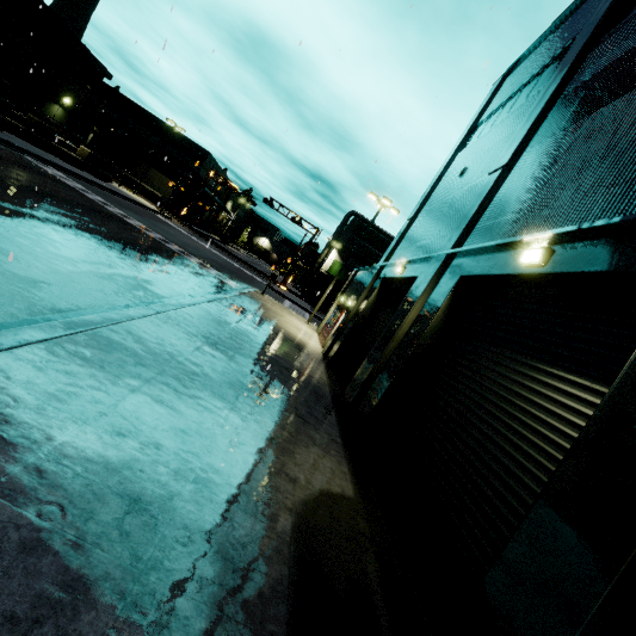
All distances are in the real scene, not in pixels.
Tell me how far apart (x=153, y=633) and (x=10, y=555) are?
1.03 m

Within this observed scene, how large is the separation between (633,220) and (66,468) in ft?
19.6

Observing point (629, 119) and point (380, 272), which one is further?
point (380, 272)

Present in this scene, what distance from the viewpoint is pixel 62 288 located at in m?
7.75

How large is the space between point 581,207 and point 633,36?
4.74 m

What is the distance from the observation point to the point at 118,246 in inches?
579

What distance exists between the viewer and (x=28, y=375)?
13.8 feet

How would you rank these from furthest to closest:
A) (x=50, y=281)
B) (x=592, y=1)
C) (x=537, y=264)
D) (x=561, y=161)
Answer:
(x=592, y=1), (x=50, y=281), (x=561, y=161), (x=537, y=264)

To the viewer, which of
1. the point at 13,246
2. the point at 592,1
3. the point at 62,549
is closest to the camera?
the point at 62,549

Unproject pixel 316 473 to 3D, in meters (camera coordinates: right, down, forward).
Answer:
(-0.01, 2.45, 6.08)

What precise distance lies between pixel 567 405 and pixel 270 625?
3601 mm

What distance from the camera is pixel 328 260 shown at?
59.5 m

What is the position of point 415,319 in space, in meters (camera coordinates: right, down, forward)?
(2.40, 0.02, 9.23)

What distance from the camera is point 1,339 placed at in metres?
4.49

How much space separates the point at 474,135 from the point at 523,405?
15.5 m

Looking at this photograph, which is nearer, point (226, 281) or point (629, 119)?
point (629, 119)

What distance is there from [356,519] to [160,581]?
3190 millimetres

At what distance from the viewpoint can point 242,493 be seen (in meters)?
4.48

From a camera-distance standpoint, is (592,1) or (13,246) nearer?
(13,246)

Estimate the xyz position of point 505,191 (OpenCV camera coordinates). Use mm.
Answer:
(4330, -2920, 8607)

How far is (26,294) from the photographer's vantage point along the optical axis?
661 centimetres

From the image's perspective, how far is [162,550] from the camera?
316 cm

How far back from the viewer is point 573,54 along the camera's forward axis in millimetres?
9075
